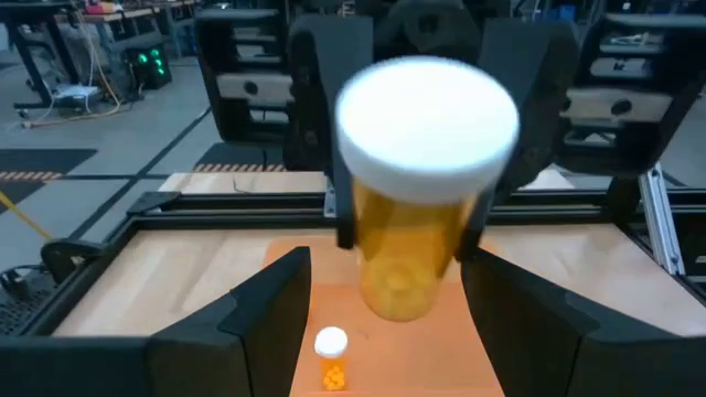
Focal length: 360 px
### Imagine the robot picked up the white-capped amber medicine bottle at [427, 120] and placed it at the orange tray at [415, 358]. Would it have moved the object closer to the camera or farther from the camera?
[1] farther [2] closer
[1] farther

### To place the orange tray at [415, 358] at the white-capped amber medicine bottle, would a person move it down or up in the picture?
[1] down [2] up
[2] up

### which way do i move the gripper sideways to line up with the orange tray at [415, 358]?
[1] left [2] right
[2] right

